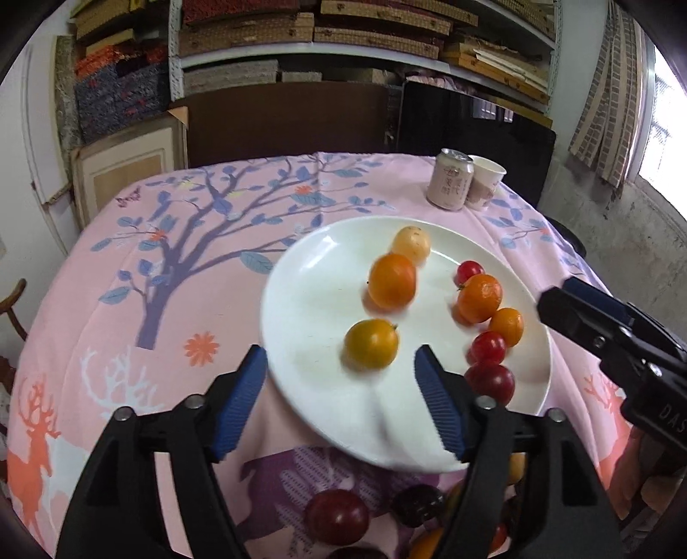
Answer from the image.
The nearer to the camera, of the white plate and the paper cup, is the white plate.
Looking through the camera, the drink can is about 36.1cm away.
The yellow-orange fruit is roughly 3.9cm across.
Measured from the camera, the closer of the pink cloth and the yellow-orange fruit is the yellow-orange fruit.
